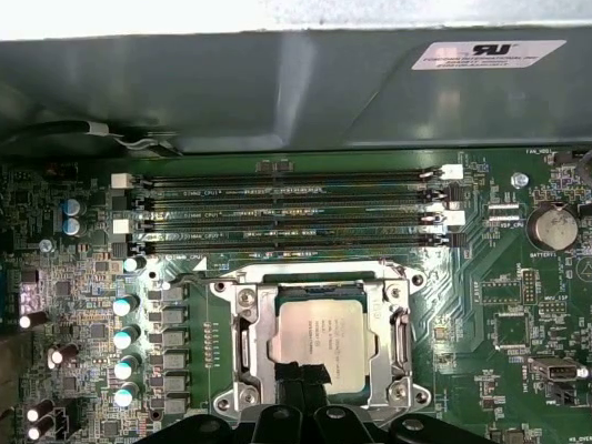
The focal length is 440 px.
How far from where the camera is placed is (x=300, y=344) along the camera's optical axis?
20.2 centimetres

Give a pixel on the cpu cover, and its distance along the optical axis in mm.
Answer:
(264, 330), 202 mm

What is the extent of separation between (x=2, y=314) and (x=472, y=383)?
0.226 meters

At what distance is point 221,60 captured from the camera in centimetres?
10.7

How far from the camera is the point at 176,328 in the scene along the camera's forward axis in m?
0.204

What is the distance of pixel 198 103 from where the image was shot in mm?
144

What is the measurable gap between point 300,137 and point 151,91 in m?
0.071

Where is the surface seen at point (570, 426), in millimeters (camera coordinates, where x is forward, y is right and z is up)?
(218, 132, -99)

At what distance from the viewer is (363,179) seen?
211 millimetres

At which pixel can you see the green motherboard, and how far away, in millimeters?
[518,320], 217 millimeters

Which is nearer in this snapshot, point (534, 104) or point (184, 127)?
point (534, 104)

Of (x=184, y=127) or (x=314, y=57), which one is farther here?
(x=184, y=127)

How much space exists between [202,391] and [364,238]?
0.106 meters

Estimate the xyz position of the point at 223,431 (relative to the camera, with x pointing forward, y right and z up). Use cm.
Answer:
(10.6, -1.7, -5.1)

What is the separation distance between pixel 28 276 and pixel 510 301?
231 mm

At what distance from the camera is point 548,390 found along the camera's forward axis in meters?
0.217

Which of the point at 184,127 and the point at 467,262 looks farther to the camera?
the point at 467,262

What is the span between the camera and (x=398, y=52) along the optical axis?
10.0 cm

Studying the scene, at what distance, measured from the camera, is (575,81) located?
12.6 centimetres
